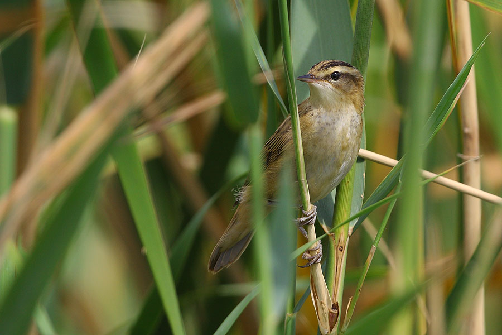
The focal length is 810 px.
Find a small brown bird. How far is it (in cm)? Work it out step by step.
Pixel: (318, 151)
Edge pixels: (216, 271), (360, 73)
Size in the image = √((360 - 216)² + (271 - 73)²) = 245 px
Actual size ≈ 12.6 cm
Distance = focal length × actual size / size in the image = 810 × 12.6 / 245 = 41.7 cm
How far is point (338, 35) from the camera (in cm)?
35.4
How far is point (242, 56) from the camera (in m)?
0.28
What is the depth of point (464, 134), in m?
0.39
